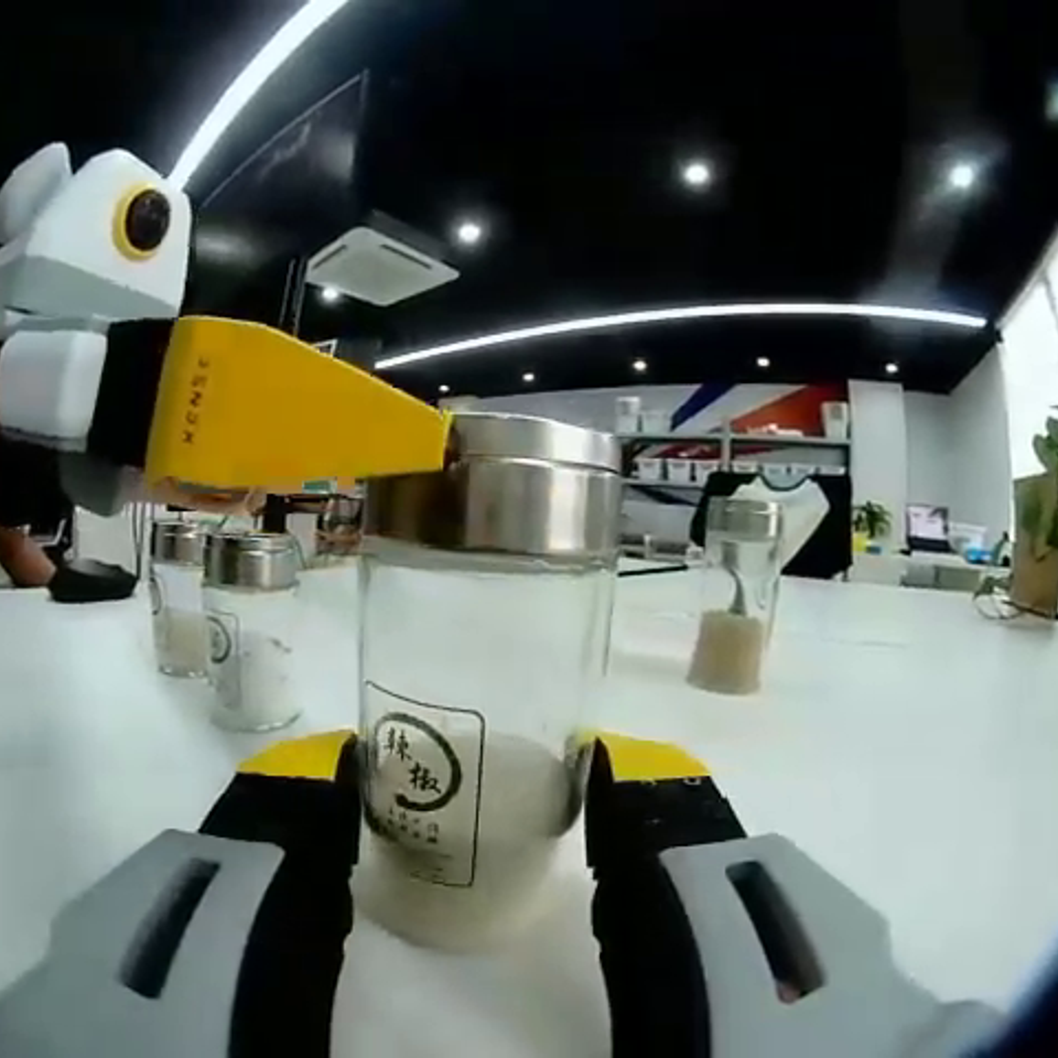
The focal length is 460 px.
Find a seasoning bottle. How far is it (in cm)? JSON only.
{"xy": [483, 662], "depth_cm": 8.0}
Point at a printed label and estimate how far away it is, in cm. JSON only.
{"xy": [422, 787], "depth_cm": 8.3}
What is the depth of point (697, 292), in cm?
347.4
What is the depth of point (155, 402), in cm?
6.1
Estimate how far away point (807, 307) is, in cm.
262.7
